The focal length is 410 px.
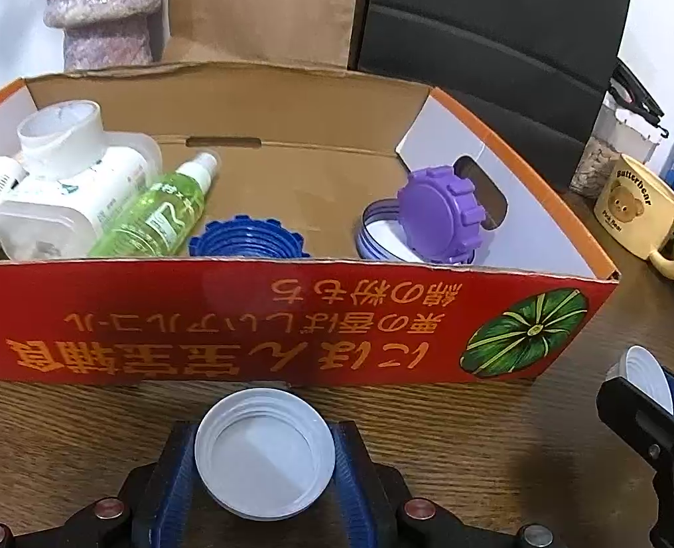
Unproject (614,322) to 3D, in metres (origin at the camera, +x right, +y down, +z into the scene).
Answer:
(0.205, 0.027, 0.247)

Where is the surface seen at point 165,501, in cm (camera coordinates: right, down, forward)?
(-3.2, 4.4, 6.6)

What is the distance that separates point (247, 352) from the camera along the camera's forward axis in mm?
130

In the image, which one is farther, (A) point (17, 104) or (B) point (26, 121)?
(A) point (17, 104)

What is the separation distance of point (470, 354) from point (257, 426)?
0.297 feet

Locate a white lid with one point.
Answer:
(265, 454)

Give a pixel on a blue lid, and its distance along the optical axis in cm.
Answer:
(247, 240), 18.4 cm

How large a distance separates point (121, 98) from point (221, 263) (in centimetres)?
24.1

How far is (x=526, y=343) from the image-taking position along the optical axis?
0.16 meters

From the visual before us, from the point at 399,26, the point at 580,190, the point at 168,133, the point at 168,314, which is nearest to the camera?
the point at 168,314

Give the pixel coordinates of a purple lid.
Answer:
(439, 217)

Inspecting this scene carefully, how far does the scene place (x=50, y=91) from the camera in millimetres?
231

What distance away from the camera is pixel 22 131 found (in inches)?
5.82

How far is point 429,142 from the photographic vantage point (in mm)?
298

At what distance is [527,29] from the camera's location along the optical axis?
30.4 centimetres

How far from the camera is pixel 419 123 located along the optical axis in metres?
0.31

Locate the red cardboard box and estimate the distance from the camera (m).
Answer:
(200,330), 0.117 m

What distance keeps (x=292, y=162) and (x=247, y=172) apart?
4.0 cm

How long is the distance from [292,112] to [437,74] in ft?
0.49

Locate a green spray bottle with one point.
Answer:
(160,210)

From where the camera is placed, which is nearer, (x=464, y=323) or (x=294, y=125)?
(x=464, y=323)

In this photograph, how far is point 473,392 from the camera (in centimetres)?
17.3
